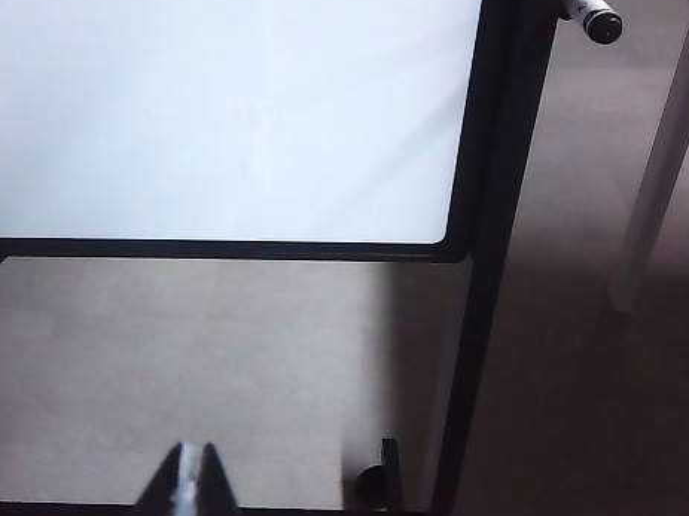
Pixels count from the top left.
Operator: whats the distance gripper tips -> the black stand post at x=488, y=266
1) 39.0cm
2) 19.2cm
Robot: 1) 39.0cm
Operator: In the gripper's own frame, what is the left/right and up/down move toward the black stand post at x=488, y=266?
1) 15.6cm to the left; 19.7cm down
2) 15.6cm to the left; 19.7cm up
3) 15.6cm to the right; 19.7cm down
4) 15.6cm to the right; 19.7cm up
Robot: 3) 15.6cm to the right; 19.7cm down
